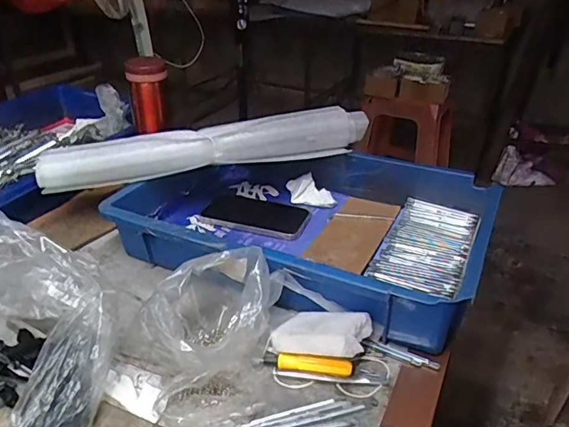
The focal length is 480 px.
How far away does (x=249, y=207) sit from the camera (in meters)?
0.699

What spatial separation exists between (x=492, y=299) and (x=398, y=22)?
0.930m

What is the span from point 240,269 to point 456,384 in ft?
3.099

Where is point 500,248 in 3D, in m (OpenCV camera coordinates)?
(0.706, 0.115, 1.572)

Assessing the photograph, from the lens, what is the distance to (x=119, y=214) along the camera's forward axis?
0.558 metres

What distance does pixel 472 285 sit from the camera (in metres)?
0.434

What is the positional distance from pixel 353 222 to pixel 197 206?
0.725ft

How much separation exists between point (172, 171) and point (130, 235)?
10.1 cm

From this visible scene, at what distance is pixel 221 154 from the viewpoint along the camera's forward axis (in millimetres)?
630

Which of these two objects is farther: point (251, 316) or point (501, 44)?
point (501, 44)

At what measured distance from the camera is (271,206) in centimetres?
69.7

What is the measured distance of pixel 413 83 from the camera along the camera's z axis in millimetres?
1512

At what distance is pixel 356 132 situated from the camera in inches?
26.34

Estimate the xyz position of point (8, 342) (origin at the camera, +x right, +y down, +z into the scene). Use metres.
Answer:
(-0.277, 0.130, 0.485)

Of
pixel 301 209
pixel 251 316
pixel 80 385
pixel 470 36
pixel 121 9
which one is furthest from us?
pixel 121 9

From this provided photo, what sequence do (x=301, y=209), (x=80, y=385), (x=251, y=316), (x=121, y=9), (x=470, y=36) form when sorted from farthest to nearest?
(x=121, y=9)
(x=470, y=36)
(x=301, y=209)
(x=251, y=316)
(x=80, y=385)

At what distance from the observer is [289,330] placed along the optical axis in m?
0.451

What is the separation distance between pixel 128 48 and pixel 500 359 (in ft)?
7.256

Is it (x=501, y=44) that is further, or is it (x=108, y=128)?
(x=501, y=44)

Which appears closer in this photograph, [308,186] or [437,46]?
[308,186]

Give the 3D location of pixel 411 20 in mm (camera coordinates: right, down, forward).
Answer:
(413, -626, 1573)

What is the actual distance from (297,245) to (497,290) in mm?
1073

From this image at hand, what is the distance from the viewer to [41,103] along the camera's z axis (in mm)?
995
